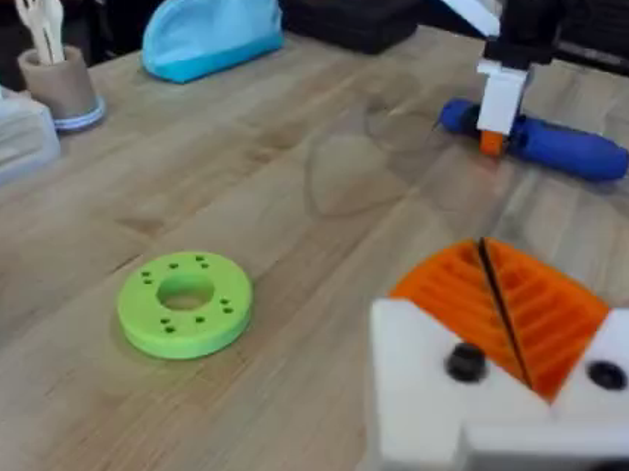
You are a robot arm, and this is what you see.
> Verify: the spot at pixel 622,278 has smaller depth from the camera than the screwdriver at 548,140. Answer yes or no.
yes
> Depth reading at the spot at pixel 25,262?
16.2 inches
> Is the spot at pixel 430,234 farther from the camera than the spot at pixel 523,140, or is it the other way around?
the spot at pixel 523,140
